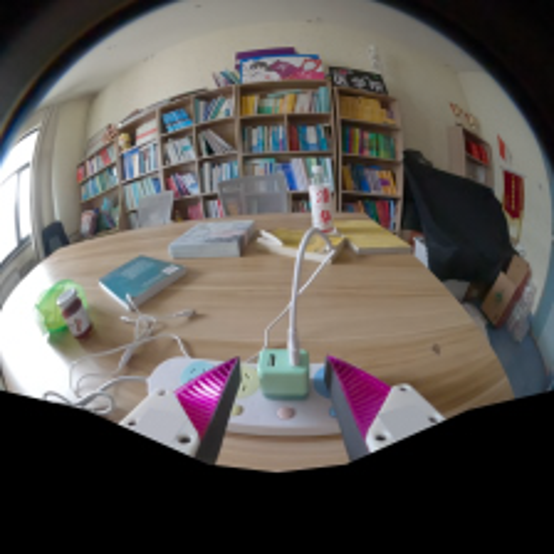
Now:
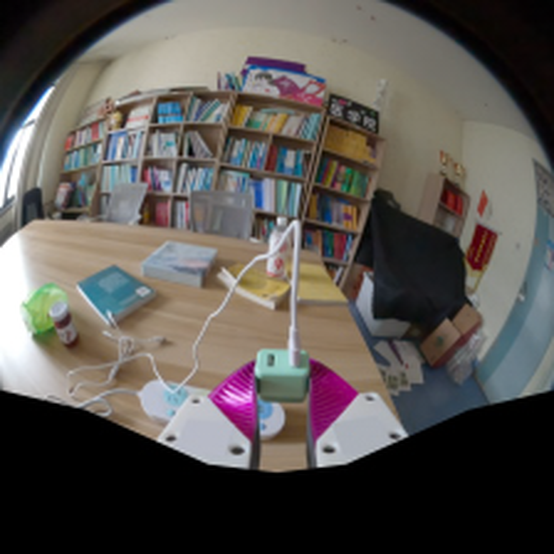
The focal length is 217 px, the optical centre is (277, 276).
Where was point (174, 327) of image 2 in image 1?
[207, 298]
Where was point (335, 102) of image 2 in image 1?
[336, 73]
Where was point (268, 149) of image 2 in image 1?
[287, 130]
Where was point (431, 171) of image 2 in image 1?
[448, 124]
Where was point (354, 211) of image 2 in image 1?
[390, 175]
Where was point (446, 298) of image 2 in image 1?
[496, 250]
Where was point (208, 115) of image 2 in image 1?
[217, 112]
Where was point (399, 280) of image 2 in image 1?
[450, 237]
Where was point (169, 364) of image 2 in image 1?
[199, 340]
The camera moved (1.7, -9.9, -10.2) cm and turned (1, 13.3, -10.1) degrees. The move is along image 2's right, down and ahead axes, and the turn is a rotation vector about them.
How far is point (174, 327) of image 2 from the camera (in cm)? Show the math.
In image 1: (207, 298)
Lens distortion: too large to triangulate
Depth by eye ≈ 44.1 cm
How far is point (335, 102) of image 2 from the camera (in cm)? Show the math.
In image 1: (336, 73)
Lens distortion: too large to triangulate
Depth by eye ≈ 143.1 cm
